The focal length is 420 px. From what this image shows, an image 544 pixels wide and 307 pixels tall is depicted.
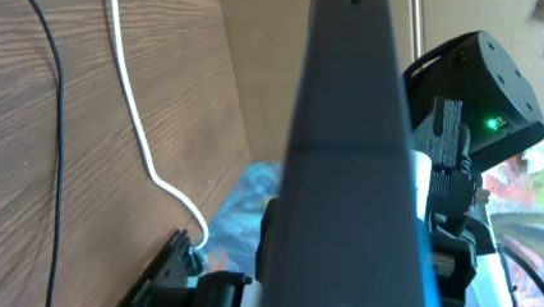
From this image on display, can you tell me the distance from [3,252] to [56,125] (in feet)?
0.457

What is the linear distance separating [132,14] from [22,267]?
367mm

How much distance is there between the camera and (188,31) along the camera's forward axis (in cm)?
79.0

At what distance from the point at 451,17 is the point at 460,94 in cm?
76.7

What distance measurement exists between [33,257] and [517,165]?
981mm

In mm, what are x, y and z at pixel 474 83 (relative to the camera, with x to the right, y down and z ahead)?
(101, -35, 196)

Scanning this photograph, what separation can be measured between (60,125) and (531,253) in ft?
3.640

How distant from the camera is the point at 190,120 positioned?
2.578 feet

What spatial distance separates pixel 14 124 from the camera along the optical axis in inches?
17.21

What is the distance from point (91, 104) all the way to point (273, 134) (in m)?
0.563

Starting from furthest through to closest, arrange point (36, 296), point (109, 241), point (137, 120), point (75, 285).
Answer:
point (137, 120) > point (109, 241) > point (75, 285) > point (36, 296)

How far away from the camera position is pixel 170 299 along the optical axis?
559mm

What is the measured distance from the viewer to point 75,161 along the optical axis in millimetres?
514

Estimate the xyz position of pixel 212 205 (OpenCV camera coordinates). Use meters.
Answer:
(-0.115, 0.102, 0.859)

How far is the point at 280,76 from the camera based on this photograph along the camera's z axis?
0.990 meters

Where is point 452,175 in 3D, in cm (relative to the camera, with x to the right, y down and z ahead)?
(6.1, 0.8, 13.5)

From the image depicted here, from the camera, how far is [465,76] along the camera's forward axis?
19.8 centimetres

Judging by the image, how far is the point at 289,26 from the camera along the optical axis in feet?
3.076

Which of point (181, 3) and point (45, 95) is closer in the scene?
point (45, 95)

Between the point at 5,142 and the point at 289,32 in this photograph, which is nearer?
the point at 5,142

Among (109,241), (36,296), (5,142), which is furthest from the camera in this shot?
(109,241)

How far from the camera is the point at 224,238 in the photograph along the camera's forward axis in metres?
1.199
